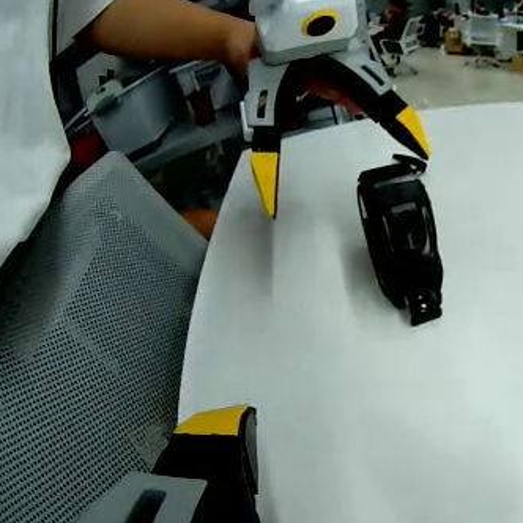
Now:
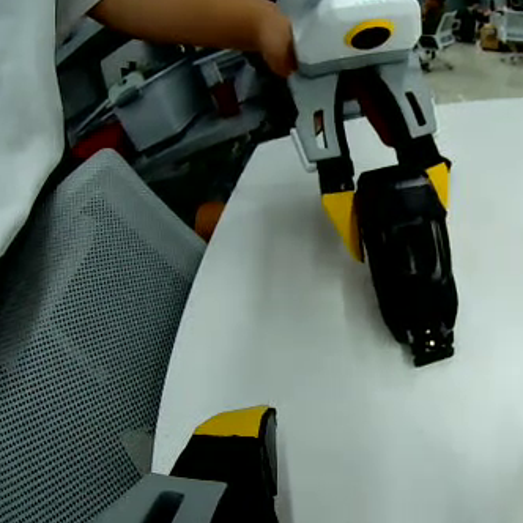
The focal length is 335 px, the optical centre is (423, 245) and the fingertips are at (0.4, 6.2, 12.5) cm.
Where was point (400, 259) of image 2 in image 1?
[399, 236]
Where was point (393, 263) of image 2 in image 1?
[391, 241]
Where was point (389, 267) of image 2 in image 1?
[388, 244]
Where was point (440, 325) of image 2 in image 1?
[430, 292]
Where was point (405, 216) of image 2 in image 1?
[402, 203]
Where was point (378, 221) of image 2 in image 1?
[379, 208]
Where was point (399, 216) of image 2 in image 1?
[396, 204]
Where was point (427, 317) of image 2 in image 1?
[419, 284]
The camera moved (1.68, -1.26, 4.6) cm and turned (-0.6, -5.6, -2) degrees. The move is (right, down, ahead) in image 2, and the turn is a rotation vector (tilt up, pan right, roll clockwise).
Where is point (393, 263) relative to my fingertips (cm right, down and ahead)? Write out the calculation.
Same point in image 1: (391, 241)
Lens distortion: small
With the camera's turn undone = (391, 241) rotated by (0.6, 5.6, 2) degrees = (424, 237)
Shift in x = 424 − 393 = 31 px
Pixels from centre = 424 − 423 = 1 px
Depth = (focal length × move right − pixels from centre × move ahead) / shift = (335 × 1.68 − 1 × 4.6) / 31 = (562.8 − 4.6) / 31 = 558.2 / 31 = 18.0 cm
Right of the camera = (x − centre x) × depth / focal length = (393 − 423) × 18.0 / 335 = -1.6 cm
Down from the camera = (y − centre y) × depth / focal length = (263 − 245) × 18.0 / 335 = 1.0 cm
Offset = (right, down, depth) − fingertips = (-1.6, 1.0, 18.0) − (0.4, 6.2, 12.5) = (-2.0, -5.2, 5.5) cm
Between the fingers? no
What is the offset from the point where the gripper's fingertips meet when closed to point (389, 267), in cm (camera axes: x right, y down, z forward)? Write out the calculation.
Same point in image 1: (388, 244)
Lens distortion: small
With the camera's turn undone = (388, 244) rotated by (0.6, 5.6, 2) degrees = (421, 240)
Shift in x = 421 − 389 = 32 px
Pixels from centre = 421 − 423 = -2 px
Depth = (focal length × move right − pixels from centre × move ahead) / shift = (335 × 1.68 − (-2) × 4.6) / 32 = (562.8 − (-9.2)) / 32 = 572 / 32 = 17.9 cm
Right of the camera = (x − centre x) × depth / focal length = (389 − 423) × 17.9 / 335 = -1.8 cm
Down from the camera = (y − centre y) × depth / focal length = (267 − 245) × 17.9 / 335 = 1.2 cm
Offset = (right, down, depth) − fingertips = (-1.8, 1.2, 17.9) − (0.4, 6.2, 12.5) = (-2.2, -5.0, 5.4) cm
Between the fingers? no
